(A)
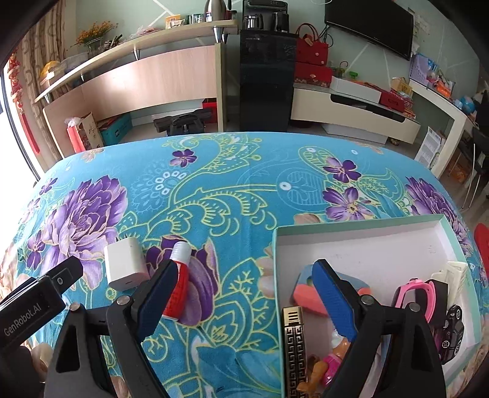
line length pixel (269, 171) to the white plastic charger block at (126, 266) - 210 mm
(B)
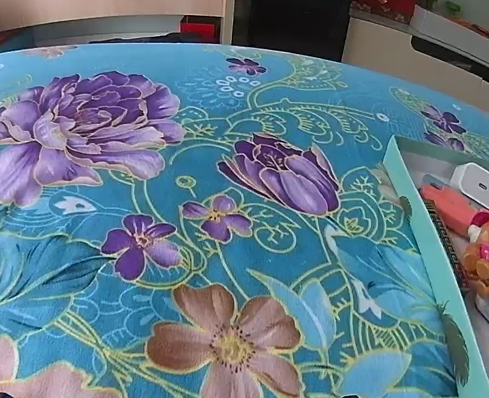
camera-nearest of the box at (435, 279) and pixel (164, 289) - Pixel (164, 289)
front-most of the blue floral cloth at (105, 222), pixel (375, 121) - The blue floral cloth at (105, 222)
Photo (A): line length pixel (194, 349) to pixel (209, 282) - 65 mm
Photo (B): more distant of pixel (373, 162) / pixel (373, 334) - Pixel (373, 162)
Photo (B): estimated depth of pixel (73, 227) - 211 mm
